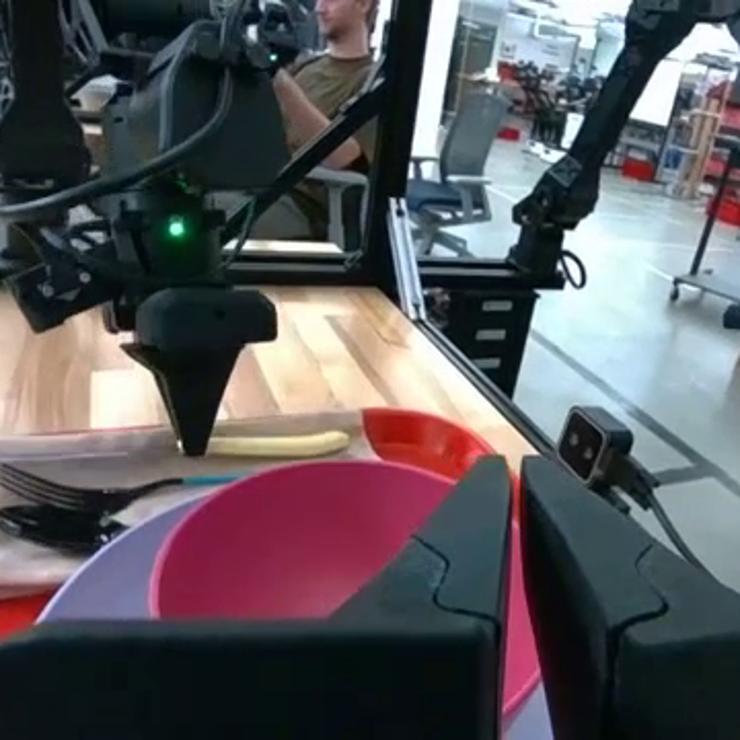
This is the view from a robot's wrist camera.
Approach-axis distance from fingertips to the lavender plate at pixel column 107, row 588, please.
6.1 in
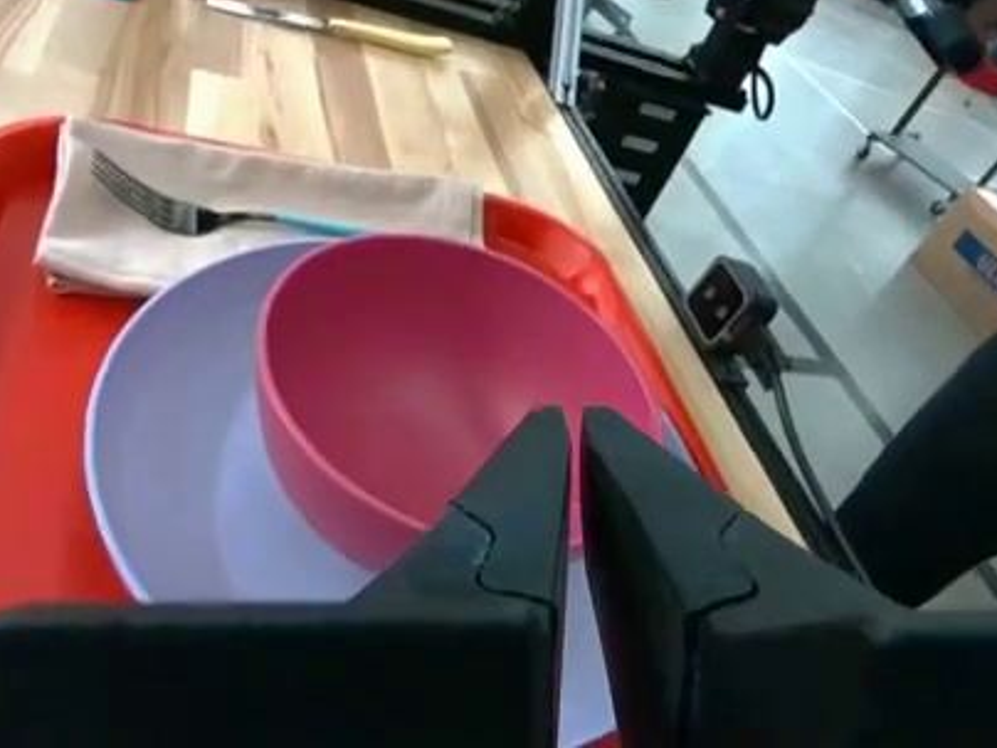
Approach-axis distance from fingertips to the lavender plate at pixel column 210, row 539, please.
5.6 in
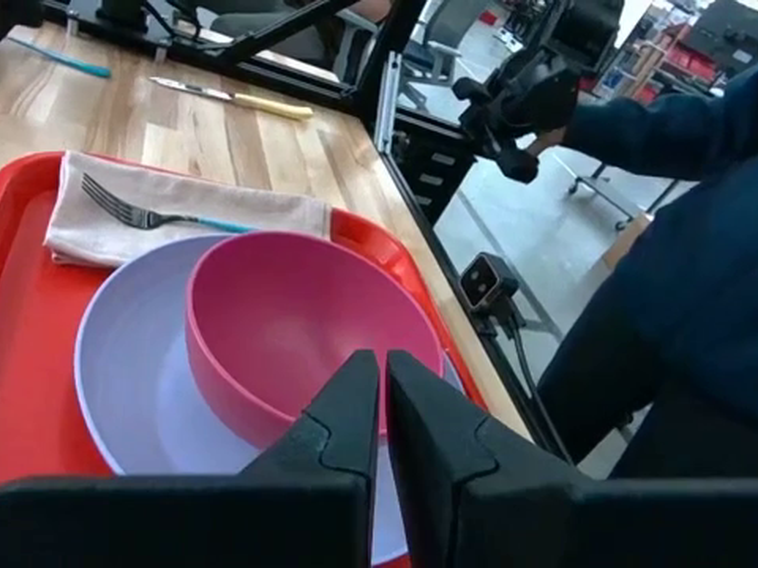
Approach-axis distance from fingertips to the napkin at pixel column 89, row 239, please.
10.4 in
